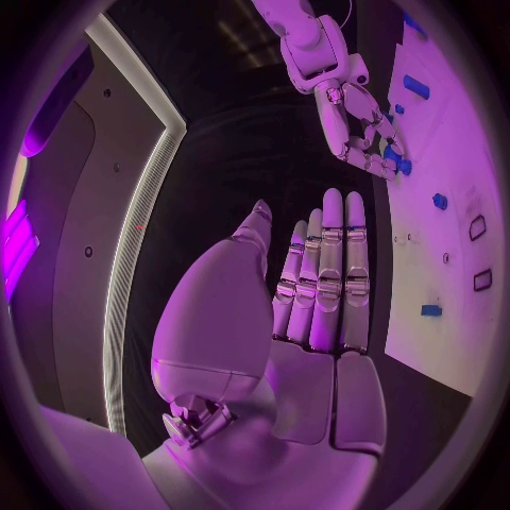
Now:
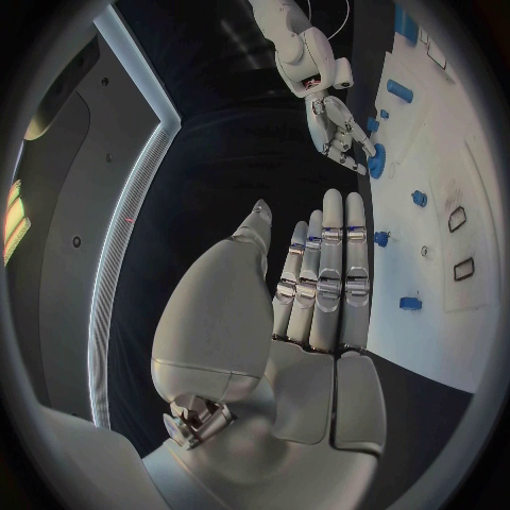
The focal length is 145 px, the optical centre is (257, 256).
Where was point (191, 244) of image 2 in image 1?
[203, 249]
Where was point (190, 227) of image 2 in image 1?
[201, 232]
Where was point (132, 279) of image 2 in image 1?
[144, 286]
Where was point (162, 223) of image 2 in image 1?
[172, 229]
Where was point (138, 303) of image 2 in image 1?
[151, 309]
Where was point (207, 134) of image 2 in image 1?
[214, 136]
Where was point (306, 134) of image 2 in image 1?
[315, 130]
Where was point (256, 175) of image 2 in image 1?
[266, 176]
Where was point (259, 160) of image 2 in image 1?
[268, 160]
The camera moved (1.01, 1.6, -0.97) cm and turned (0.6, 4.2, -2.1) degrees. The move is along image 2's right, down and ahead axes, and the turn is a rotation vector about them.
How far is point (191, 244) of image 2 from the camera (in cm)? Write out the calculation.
Same point in image 1: (203, 249)
Lens distortion: small
Without the rotation = (203, 249) rotated by (-0.6, -4.2, 2.1) degrees = (191, 248)
Parallax in y = 248 - 244 = 4 px, too small to triangulate
Depth by eye ≈ 71.0 cm
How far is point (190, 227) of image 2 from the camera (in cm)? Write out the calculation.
Same point in image 1: (201, 232)
Lens distortion: small
Without the rotation = (201, 232) rotated by (-0.6, -4.2, 2.1) degrees = (189, 231)
Parallax in y = 231 - 227 = 4 px, too small to triangulate
Depth by eye ≈ 73.2 cm
